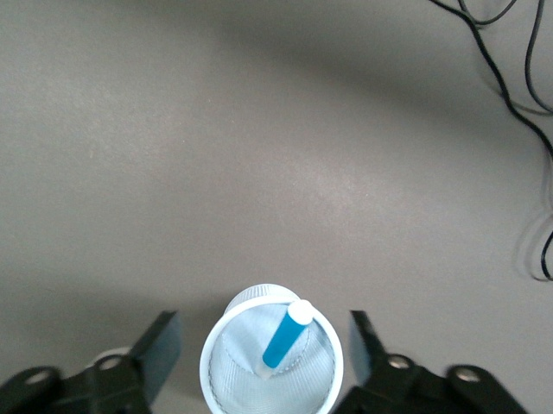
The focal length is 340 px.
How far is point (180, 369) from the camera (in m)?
0.295
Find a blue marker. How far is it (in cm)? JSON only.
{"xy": [298, 316], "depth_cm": 20.2}
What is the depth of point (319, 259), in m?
0.318
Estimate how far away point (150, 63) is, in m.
0.319
